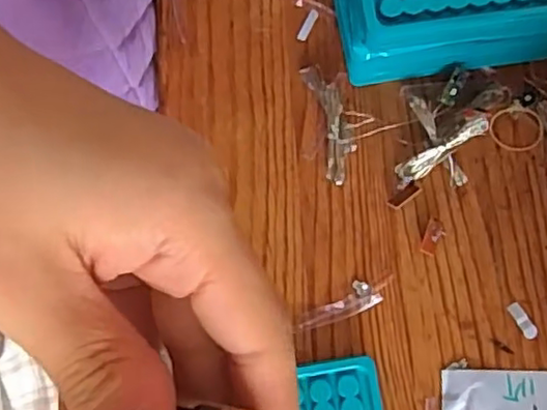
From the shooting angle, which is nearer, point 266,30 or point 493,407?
point 493,407

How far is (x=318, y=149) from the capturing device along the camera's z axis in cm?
40.2

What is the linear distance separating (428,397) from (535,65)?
0.211 metres

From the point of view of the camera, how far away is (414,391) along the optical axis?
14.29 inches

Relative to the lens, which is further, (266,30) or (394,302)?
(266,30)

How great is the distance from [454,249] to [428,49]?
116 millimetres

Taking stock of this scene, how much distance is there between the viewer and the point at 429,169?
386 mm

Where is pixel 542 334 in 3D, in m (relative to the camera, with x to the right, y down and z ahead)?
(0.155, 0.075, 0.365)

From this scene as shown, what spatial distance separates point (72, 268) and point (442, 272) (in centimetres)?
28.3

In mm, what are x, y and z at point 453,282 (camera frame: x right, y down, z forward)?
(106, 45, 378)

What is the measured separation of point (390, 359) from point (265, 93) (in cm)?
17.9

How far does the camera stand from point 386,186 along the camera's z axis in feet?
1.288

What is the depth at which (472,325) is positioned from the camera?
0.370 m

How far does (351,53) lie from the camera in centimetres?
37.0

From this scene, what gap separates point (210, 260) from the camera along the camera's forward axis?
0.135 meters

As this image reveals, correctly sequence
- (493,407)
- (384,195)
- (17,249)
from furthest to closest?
(384,195) > (493,407) > (17,249)

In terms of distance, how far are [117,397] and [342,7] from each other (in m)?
0.288

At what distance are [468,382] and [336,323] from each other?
0.081 m

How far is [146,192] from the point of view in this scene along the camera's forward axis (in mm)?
130

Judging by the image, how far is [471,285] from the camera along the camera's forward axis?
1.233 feet

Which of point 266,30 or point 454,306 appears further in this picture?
point 266,30

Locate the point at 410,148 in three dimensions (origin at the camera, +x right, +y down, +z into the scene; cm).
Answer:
(8.4, -3.4, 39.4)

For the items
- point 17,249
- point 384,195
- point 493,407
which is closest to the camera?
point 17,249
